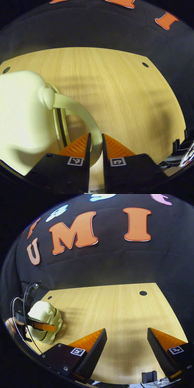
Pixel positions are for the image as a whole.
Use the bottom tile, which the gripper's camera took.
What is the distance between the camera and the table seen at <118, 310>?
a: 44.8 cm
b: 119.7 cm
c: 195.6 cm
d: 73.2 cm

a

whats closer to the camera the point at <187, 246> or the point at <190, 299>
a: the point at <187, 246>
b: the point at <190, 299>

a

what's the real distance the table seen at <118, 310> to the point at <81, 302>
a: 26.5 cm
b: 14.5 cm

a

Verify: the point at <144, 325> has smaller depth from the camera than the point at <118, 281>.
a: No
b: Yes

b

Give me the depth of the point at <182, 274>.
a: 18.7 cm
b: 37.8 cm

b

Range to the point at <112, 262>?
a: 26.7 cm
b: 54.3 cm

b

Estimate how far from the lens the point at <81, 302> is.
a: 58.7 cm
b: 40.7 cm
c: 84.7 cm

a

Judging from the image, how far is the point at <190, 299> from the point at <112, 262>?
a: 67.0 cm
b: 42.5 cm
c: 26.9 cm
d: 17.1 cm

a

